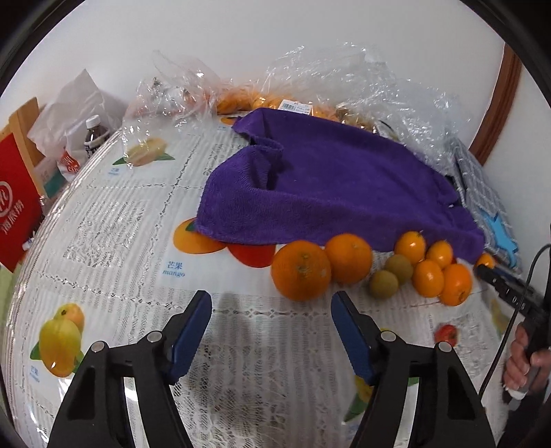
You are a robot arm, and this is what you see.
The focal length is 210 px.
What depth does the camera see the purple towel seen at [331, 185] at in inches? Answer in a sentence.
The purple towel seen at [331, 185] sits 9.0 inches from the camera.
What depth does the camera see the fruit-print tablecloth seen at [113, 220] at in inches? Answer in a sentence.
The fruit-print tablecloth seen at [113, 220] sits 6.2 inches from the camera.
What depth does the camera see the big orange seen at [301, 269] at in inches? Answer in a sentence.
The big orange seen at [301, 269] sits 5.0 inches from the camera.
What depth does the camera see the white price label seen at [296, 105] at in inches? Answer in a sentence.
The white price label seen at [296, 105] sits 12.9 inches from the camera.
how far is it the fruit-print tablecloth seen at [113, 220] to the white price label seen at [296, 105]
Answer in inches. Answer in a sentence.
A string stretched from the fruit-print tablecloth seen at [113, 220] to the white price label seen at [296, 105] would measure 13.4 inches.
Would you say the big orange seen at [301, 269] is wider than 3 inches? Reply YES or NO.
NO
